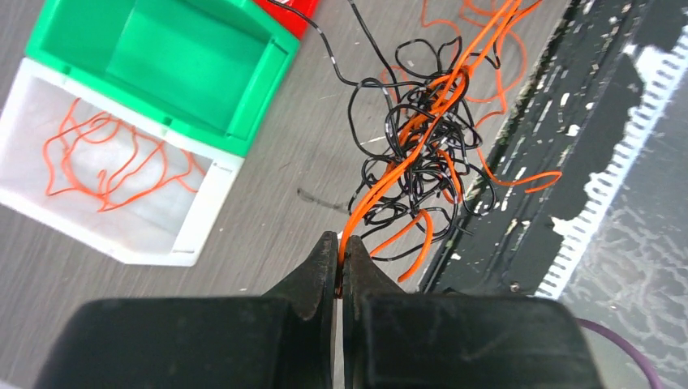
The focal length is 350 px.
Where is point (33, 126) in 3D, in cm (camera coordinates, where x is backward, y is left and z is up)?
(-29.8, 26.7, 6.0)

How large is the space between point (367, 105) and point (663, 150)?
0.311 meters

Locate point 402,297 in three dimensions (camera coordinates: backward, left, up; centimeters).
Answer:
(-3.5, -0.6, -1.0)

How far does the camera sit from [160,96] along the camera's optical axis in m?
0.352

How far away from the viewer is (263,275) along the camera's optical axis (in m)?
0.378

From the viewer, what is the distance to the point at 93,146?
35.5 cm

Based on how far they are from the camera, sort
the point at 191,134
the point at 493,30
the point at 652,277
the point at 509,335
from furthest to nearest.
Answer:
1. the point at 652,277
2. the point at 493,30
3. the point at 191,134
4. the point at 509,335

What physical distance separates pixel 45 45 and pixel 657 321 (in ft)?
2.116

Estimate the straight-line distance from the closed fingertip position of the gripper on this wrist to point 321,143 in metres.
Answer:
0.226

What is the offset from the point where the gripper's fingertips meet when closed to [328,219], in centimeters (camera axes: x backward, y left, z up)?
(-22.2, 1.4, -0.6)

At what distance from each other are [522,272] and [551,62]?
220 mm

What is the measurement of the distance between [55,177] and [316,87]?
0.266 m

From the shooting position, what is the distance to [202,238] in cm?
34.0

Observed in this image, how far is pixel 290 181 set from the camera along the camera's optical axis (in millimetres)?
367

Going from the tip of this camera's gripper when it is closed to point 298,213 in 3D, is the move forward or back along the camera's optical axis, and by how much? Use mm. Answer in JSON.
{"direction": "forward", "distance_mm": 221}

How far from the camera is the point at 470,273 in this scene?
377mm

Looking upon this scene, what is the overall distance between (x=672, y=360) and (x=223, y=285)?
1.644 ft

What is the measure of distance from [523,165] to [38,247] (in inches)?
20.64

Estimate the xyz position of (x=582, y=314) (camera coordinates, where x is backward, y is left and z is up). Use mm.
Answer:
(-380, -262, -128)

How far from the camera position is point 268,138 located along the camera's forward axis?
0.361m

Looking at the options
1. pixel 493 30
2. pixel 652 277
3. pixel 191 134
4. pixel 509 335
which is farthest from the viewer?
pixel 652 277

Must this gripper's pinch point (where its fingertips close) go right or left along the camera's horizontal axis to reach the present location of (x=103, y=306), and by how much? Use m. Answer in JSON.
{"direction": "left", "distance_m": 0.021}

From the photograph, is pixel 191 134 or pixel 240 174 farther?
pixel 240 174

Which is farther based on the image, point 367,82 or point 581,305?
point 581,305

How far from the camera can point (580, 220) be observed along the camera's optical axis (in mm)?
368

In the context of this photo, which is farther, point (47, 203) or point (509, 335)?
point (47, 203)

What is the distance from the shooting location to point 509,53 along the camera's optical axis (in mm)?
353
